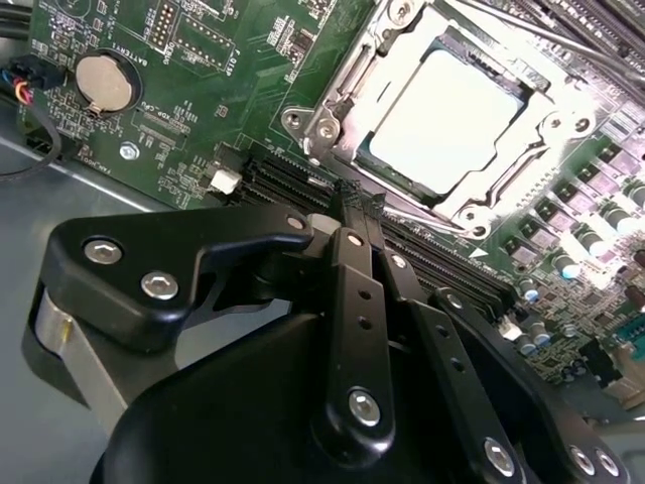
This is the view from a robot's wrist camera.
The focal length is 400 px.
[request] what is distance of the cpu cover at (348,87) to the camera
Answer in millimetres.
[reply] 140 millimetres
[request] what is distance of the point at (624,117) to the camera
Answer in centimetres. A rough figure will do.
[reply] 15 centimetres
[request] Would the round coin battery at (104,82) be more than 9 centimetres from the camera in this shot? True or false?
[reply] true
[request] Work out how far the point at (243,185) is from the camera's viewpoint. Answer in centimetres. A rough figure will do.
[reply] 16 centimetres
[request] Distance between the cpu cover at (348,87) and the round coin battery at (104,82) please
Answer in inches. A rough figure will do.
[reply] 3 inches
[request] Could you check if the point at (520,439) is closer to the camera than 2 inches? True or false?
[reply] false
